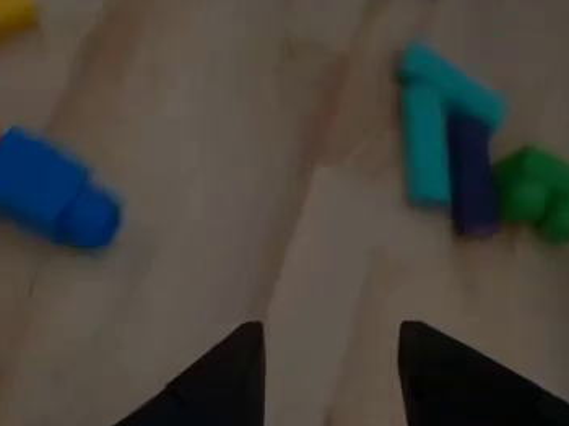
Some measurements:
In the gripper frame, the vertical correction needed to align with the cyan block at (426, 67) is 5 centimeters up.
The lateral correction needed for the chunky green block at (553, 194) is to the right.
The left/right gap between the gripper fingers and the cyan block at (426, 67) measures 8 centimeters to the right.
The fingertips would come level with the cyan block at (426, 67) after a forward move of 26 centimeters.
